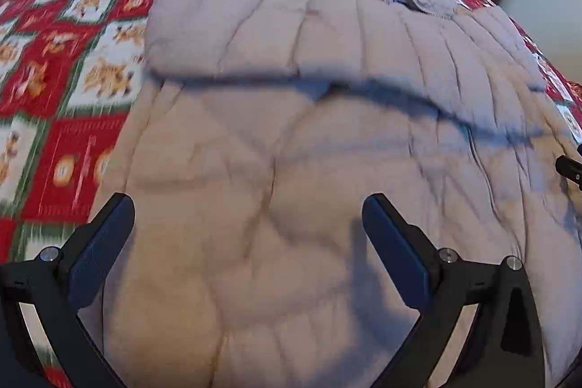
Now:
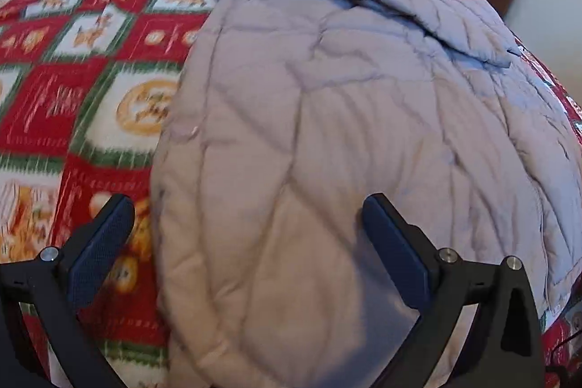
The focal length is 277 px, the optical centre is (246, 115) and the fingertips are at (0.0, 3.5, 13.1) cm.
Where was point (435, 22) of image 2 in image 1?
[455, 98]
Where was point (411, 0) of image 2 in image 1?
[422, 65]
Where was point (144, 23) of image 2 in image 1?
[55, 138]
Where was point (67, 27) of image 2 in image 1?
out of view
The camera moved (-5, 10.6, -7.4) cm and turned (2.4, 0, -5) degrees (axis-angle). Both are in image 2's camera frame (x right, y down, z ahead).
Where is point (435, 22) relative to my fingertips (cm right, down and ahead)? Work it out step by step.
Same point in image 1: (455, 98)
Lens distortion: too large to triangulate
Estimated depth ~ 23.3 cm
Right of the camera ~ 20.4 cm
Down from the camera ~ -10.0 cm
Offset = (right, down, depth) - fingertips = (20.4, -10.0, 23.3) - (0.0, 3.5, 13.1) = (20.4, -13.5, 10.2) cm
Between the fingers? no
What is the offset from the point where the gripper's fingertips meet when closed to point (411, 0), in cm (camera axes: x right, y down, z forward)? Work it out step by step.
Same point in image 1: (422, 65)
Lens distortion: too large to triangulate
Estimated depth ~ 23.7 cm
Right of the camera ~ 17.6 cm
Down from the camera ~ -12.3 cm
Offset = (right, down, depth) - fingertips = (17.6, -12.3, 23.7) - (0.0, 3.5, 13.1) = (17.6, -15.8, 10.6) cm
Between the fingers? no
